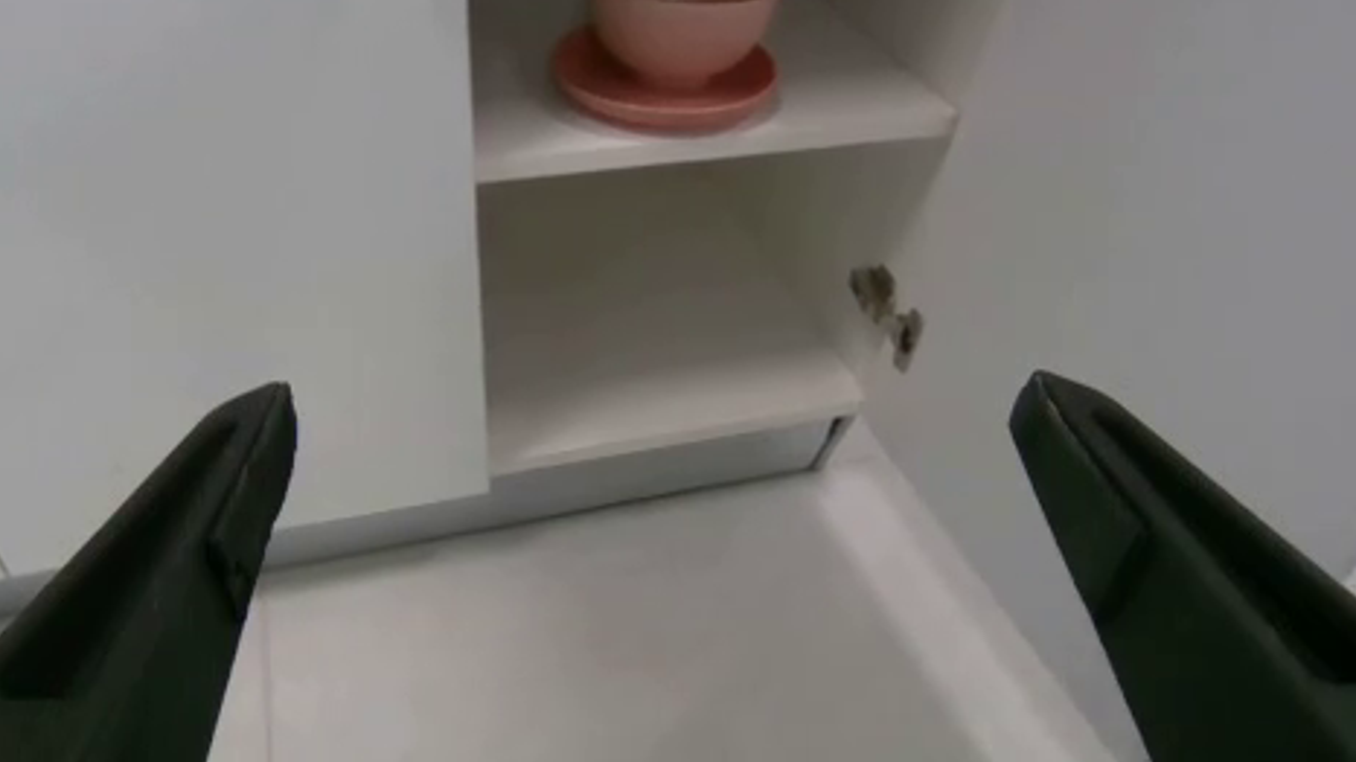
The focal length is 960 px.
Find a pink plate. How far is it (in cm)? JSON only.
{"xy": [600, 82], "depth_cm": 69.6}
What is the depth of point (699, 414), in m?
0.89
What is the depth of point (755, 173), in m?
1.01
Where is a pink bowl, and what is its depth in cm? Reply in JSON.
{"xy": [659, 33], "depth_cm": 66.7}
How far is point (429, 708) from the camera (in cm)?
79.8
